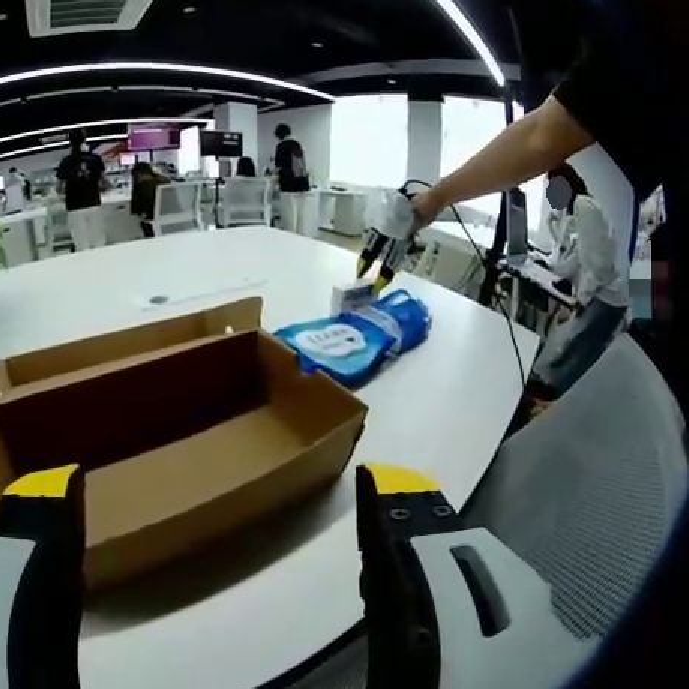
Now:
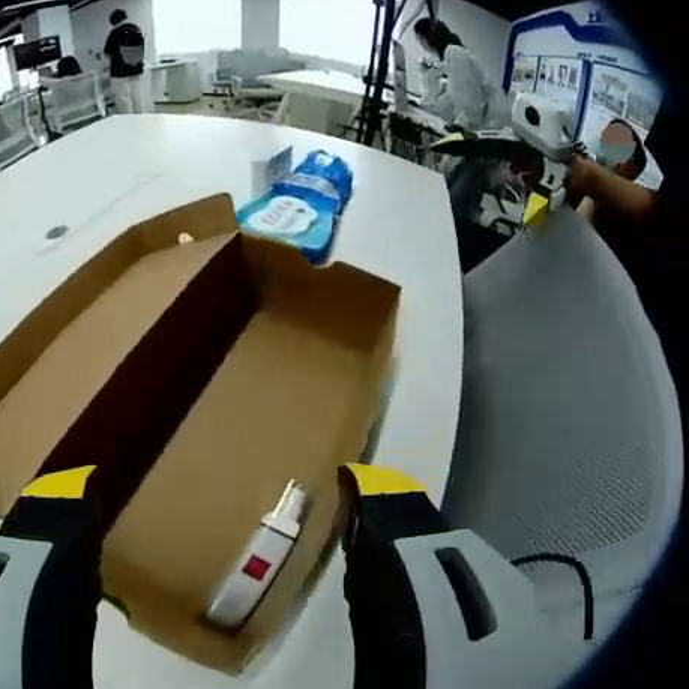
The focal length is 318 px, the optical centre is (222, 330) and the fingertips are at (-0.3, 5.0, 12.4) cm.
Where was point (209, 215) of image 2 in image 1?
[246, 313]
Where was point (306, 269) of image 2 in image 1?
[294, 373]
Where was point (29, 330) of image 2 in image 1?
[90, 346]
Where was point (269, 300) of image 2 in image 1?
[271, 397]
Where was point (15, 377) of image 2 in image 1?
[65, 369]
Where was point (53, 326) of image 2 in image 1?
[109, 353]
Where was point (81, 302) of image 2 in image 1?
[137, 348]
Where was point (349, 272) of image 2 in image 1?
[323, 382]
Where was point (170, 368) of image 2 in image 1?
[156, 404]
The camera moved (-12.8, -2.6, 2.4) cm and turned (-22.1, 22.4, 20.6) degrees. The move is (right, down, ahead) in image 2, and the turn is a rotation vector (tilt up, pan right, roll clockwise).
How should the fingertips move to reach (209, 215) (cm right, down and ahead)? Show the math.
Same point in image 1: (246, 313)
Lens distortion: small
Without the rotation = (246, 313) rotated by (22.1, -22.4, -20.6) degrees = (81, 193)
Parallax in x = 81 - 209 = -128 px
Pixels from centre = 81 - 222 = -141 px
Depth = (focal length * move right - pixels from centre * move ahead) / parallax = (318 * (-12.8) - (-141) * 2.4) / (-128) = (-4070.4 - (-338.4)) / (-128) = -3732 / (-128) = 29.2 cm
Right of the camera: about -1.3 cm
Down from the camera: about -11.0 cm
From the fingertips = (right, down, depth) - fingertips = (-1.3, -11.0, 29.2) - (-0.3, 5.0, 12.4) = (-1.0, -16.0, 16.8) cm
Would the fingertips close on that exact spot? no
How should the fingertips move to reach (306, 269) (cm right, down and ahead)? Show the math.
Same point in image 1: (294, 373)
Lens distortion: small
Without the rotation = (294, 373) rotated by (22.1, -22.4, -20.6) degrees = (157, 244)
Parallax in x = 157 - 306 = -149 px
Pixels from centre = 157 - 222 = -65 px
Depth = (focal length * move right - pixels from centre * move ahead) / parallax = (318 * (-12.8) - (-65) * 2.4) / (-149) = (-4070.4 - (-156)) / (-149) = -3914.4 / (-149) = 26.3 cm
Right of the camera: about 7.2 cm
Down from the camera: about -5.2 cm
From the fingertips = (right, down, depth) - fingertips = (7.2, -5.2, 26.3) - (-0.3, 5.0, 12.4) = (7.5, -10.2, 13.9) cm
Would the fingertips close on that exact spot? no
